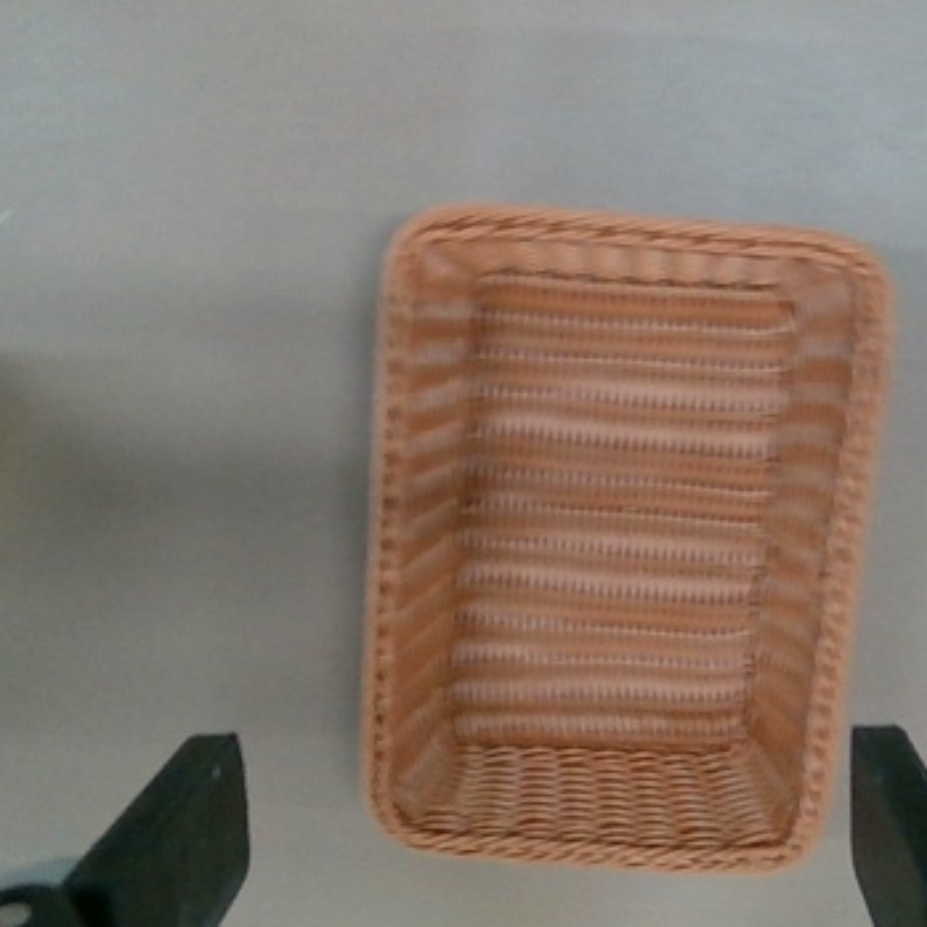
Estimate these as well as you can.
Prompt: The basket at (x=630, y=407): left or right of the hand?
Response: right

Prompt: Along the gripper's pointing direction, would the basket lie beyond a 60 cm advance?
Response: no

